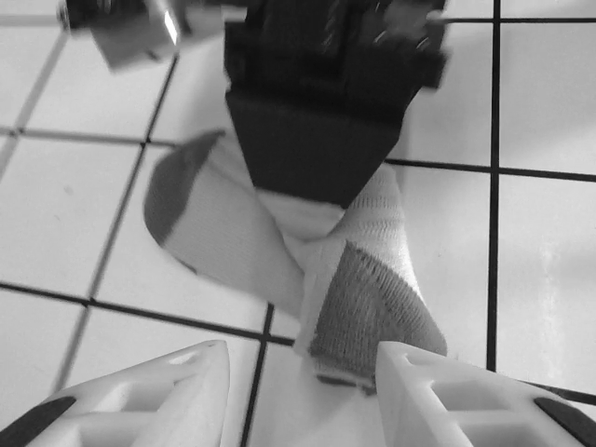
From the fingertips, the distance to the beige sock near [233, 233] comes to 110mm.
